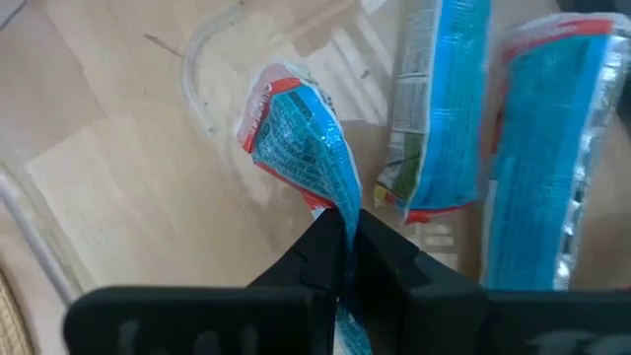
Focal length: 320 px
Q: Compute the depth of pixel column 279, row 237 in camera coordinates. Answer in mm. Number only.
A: 139
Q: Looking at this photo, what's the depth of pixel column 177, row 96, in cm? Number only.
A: 13.7
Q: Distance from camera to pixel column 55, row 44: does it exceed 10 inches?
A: no
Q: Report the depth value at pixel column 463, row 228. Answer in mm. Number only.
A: 137
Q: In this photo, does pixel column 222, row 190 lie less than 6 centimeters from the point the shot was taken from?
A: no
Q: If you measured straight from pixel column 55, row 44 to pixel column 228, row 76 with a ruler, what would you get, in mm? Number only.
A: 77
